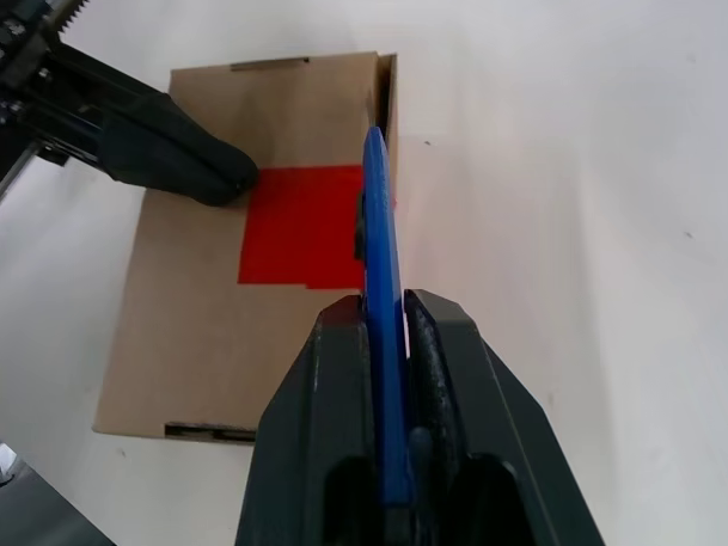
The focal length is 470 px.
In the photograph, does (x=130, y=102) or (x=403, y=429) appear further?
(x=130, y=102)

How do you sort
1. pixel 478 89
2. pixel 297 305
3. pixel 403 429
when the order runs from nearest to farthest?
pixel 403 429, pixel 297 305, pixel 478 89

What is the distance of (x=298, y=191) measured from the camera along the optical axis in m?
0.161

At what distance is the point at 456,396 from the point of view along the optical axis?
0.205 feet

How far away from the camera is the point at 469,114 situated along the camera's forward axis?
0.758 feet

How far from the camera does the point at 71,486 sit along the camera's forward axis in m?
0.211

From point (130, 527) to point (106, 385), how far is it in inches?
3.45

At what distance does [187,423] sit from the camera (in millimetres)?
143

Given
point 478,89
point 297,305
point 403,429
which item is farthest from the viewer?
point 478,89

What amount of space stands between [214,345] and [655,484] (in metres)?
0.165

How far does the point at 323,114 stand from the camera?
0.562 feet

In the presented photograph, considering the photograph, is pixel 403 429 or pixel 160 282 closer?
pixel 403 429

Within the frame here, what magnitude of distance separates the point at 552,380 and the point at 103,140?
0.603 feet

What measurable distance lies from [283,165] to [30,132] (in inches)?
3.23

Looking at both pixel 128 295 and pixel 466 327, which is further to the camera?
pixel 128 295

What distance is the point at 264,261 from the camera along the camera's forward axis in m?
0.155

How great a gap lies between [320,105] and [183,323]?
0.091 meters

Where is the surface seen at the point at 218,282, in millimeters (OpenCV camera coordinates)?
(-48, 3, 156)

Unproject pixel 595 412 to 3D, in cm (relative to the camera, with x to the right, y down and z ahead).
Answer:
(9.0, 5.4, 18.1)

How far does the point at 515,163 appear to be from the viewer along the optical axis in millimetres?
219

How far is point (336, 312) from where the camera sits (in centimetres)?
8.2

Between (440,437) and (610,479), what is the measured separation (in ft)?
0.485

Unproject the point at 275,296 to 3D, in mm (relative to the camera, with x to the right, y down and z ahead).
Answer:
(-28, 8, 151)
